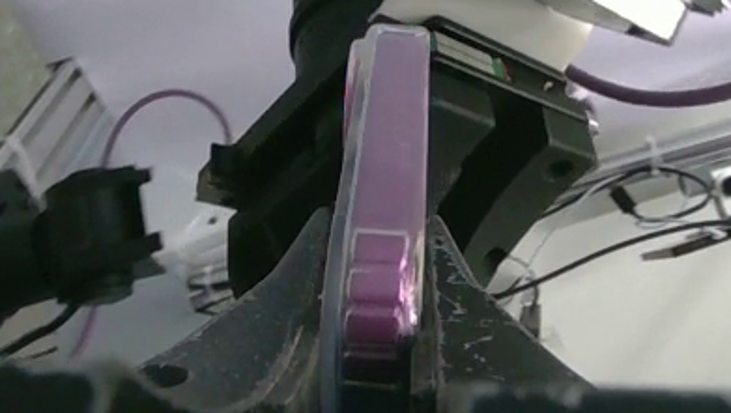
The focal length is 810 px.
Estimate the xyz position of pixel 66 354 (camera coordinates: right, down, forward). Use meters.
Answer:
(-0.243, 0.119, 0.690)

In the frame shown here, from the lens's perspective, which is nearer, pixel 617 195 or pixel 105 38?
pixel 617 195

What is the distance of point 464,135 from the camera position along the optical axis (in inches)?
7.55

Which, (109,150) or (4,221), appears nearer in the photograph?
(4,221)

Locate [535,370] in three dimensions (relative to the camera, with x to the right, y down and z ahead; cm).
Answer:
(1.7, 1.6, 7.9)

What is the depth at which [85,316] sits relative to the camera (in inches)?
28.74

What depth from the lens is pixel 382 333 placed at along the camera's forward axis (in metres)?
0.088

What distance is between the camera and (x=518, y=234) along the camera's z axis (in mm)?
226

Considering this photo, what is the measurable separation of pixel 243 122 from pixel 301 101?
2.183 ft

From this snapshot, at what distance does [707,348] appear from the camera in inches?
48.39

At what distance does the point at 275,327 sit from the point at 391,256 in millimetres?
15

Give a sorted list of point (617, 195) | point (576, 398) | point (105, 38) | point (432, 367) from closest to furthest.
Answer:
point (576, 398) → point (432, 367) → point (617, 195) → point (105, 38)

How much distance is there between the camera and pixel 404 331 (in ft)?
0.290

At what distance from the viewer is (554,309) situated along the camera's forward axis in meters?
1.152

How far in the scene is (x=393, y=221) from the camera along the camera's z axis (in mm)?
96

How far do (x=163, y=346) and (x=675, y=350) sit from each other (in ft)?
2.541

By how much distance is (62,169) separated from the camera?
75.7cm

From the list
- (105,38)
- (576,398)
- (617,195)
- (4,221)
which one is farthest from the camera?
(105,38)

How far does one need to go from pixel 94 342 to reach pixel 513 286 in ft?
1.399

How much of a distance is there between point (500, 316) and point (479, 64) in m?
0.114

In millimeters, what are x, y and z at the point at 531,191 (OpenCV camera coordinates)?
(45, -4, 215)

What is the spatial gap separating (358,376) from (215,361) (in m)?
0.016

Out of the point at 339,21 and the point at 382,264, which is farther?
the point at 339,21
